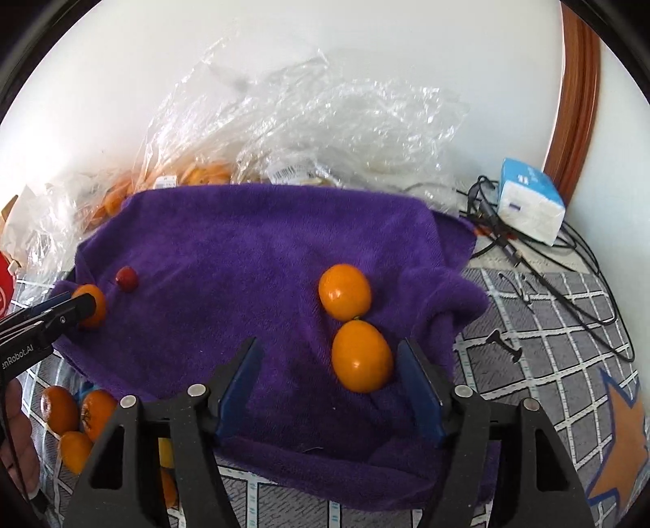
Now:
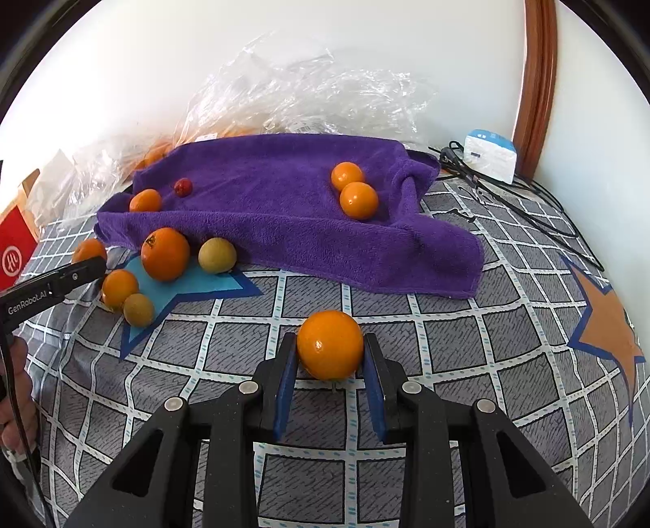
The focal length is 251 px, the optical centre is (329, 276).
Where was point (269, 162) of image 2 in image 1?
[237, 230]
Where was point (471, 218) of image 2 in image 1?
[517, 352]
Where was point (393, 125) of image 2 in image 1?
[409, 159]
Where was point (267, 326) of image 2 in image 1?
out of view
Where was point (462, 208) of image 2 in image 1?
[506, 328]
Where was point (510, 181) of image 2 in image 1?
[552, 241]
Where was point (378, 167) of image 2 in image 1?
[390, 250]
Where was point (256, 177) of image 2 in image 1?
[215, 265]
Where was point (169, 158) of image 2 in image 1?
[119, 217]
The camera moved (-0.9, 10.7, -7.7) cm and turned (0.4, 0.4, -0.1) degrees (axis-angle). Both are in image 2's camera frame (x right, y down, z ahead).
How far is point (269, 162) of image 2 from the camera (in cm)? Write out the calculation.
Same point in image 1: (237, 230)
Lens distortion: too large to triangulate
Depth by eye ~ 29.8 cm
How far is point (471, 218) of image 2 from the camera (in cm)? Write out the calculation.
Same point in image 1: (517, 352)
Lens distortion: too large to triangulate
Depth by eye ~ 20.5 cm
